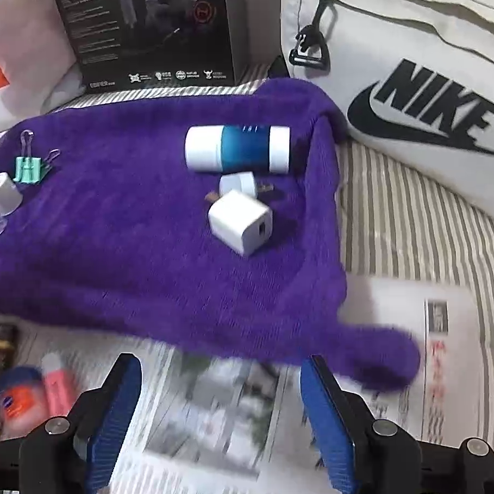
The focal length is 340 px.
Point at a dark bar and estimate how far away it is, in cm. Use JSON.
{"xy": [0, 368], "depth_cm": 17.7}
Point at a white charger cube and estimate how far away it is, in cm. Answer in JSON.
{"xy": [241, 227], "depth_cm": 18.8}
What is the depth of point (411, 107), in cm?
19.1
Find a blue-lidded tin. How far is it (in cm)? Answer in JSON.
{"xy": [19, 395], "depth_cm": 15.5}
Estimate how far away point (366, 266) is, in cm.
19.6
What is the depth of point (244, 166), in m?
0.228
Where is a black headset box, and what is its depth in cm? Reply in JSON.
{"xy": [142, 1], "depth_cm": 26.4}
